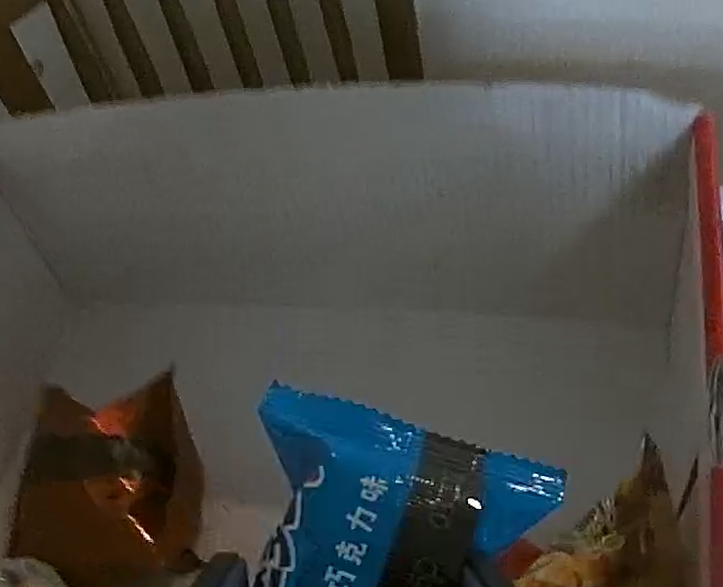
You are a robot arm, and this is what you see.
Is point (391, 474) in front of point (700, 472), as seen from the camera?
Yes.
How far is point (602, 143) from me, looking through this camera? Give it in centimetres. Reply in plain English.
It's 25.3 cm away.
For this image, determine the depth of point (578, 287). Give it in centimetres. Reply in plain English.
30.5 cm or so.
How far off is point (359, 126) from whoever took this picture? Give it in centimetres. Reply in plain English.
The camera is 27.2 cm from point (359, 126).
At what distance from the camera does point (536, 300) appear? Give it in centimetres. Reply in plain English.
It's roughly 31.5 cm from the lens.
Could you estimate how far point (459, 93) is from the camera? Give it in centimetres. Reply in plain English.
I'd say 25.4 cm.
